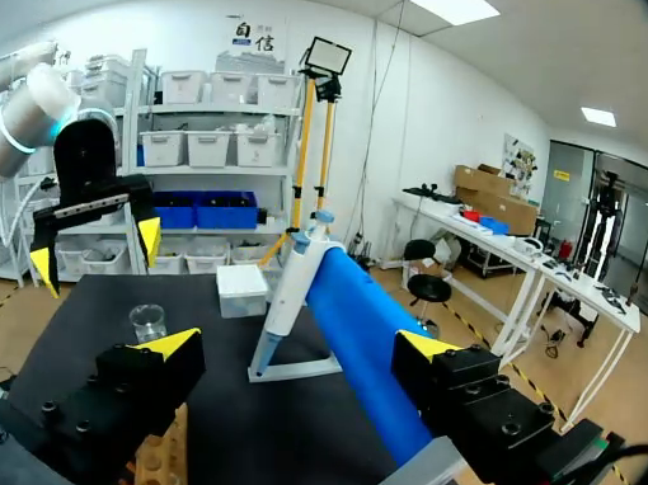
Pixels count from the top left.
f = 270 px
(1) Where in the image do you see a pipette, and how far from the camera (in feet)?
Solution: (296, 278), 0.9 ft
